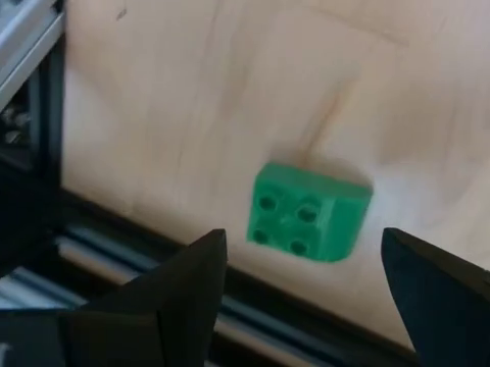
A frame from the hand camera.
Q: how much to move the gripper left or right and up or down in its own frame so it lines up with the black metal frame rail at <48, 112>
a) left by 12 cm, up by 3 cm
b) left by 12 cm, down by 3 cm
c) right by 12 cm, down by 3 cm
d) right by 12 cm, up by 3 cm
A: a)
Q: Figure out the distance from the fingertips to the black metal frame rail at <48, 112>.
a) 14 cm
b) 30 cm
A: a)
